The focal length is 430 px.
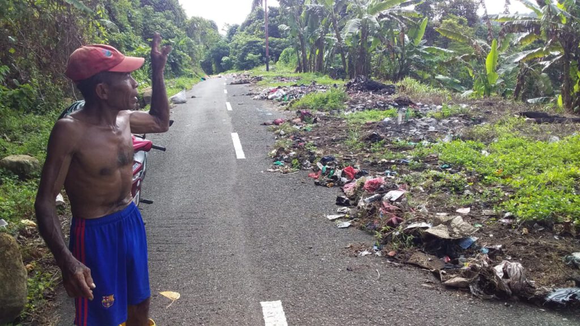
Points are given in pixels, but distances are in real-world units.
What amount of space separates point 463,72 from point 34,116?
20.2 m

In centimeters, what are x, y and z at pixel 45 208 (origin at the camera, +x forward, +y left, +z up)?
(206, 116, -22)

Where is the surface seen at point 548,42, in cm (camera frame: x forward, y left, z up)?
(1285, -764, 357)

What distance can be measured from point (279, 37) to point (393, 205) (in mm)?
46905

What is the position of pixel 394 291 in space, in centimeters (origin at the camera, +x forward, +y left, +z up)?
(363, -87, -108)

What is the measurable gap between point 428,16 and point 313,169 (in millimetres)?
24245

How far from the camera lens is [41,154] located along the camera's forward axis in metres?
7.15

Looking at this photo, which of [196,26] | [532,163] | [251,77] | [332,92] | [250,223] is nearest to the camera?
[250,223]

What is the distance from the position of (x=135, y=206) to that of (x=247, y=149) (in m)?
6.30

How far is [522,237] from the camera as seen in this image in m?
4.40

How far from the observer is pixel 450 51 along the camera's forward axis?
60.8 feet

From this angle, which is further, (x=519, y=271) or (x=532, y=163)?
(x=532, y=163)

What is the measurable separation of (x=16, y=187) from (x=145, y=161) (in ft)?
7.97

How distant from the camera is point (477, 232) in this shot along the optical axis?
15.1 feet

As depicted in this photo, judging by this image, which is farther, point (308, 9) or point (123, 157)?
point (308, 9)

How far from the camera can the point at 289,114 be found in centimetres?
1307

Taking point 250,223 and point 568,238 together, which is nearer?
point 568,238

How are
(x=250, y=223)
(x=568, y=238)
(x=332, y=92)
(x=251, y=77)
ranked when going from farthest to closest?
(x=251, y=77) → (x=332, y=92) → (x=250, y=223) → (x=568, y=238)

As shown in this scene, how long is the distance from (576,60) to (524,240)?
415 inches

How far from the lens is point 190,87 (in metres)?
25.7

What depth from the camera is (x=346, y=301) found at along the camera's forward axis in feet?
11.4

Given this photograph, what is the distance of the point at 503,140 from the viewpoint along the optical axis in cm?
811

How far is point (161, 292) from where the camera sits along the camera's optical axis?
11.9 ft
